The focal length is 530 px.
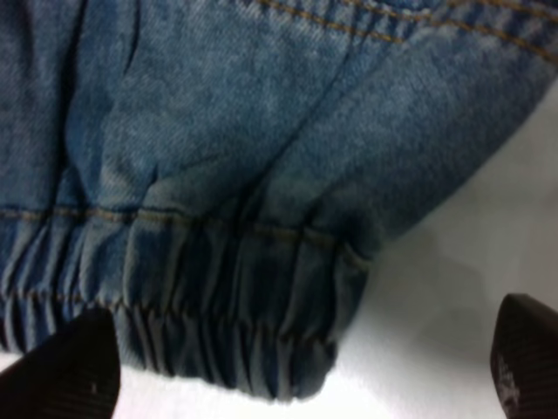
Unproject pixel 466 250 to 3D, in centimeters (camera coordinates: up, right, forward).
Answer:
(-1.0, 4.9, 14.2)

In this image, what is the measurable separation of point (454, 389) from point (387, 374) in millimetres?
18

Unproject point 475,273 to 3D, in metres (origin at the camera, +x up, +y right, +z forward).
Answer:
(-0.016, 0.051, 0.142)

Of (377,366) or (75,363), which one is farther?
(377,366)

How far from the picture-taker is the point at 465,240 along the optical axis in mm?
142

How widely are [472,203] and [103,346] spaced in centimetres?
9.7

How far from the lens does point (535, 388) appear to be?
4.15 inches

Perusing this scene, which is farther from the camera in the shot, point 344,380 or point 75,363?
point 344,380

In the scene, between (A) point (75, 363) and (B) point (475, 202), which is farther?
(B) point (475, 202)

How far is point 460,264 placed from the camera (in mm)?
143

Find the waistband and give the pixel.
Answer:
[174,305]

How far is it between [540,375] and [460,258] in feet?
0.143

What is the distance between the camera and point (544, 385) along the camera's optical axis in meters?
0.102

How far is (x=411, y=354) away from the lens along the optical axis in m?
0.150

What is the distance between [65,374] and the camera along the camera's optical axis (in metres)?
0.099

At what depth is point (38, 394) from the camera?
90 mm

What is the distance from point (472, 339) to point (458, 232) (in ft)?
0.095

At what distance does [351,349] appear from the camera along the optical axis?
15.5cm
